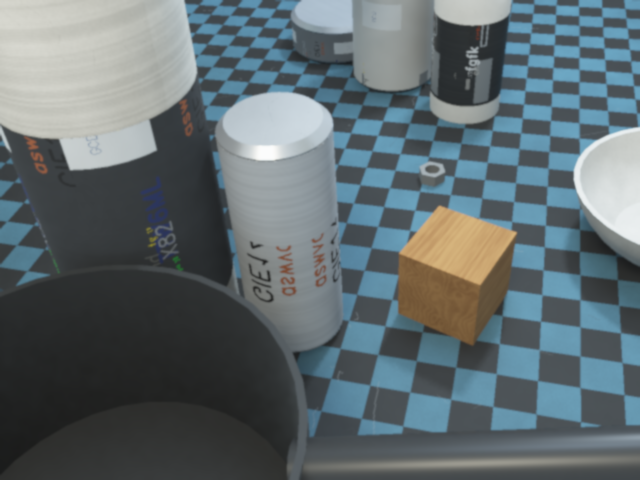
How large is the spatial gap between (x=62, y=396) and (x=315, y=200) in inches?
6.13

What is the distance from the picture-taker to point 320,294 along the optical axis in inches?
14.53

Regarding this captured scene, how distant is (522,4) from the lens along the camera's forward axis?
0.706 meters

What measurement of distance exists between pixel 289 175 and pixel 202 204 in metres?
0.048

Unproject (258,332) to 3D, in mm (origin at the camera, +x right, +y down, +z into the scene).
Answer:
(-25, 37, 294)

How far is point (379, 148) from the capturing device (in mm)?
537

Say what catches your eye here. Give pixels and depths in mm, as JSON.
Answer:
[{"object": "cube", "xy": [455, 273], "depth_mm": 369}, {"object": "nut", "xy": [432, 174], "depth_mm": 495}]

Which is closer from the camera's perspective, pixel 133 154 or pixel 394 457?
pixel 394 457

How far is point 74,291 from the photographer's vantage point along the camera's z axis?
1.046 feet

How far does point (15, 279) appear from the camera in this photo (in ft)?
1.488

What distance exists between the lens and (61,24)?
0.831 ft

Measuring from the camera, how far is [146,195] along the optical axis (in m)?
0.309

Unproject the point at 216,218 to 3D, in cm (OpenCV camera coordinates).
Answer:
(-5.0, -1.0, 35.4)

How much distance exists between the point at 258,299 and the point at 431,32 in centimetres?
30.4

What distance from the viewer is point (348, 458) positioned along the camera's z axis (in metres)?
0.236

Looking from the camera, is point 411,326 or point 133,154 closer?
point 133,154

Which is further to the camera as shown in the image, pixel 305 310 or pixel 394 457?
pixel 305 310

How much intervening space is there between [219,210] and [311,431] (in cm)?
11.8
